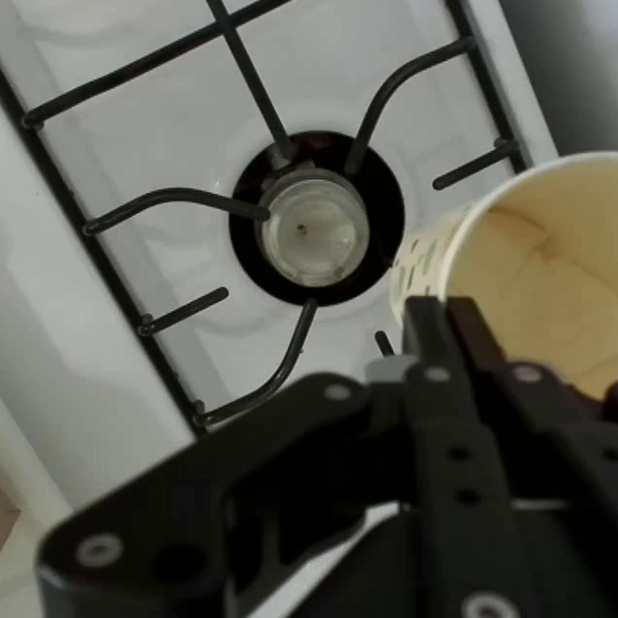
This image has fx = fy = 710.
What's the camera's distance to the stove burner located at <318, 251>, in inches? 15.6 in
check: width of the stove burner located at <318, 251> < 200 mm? yes
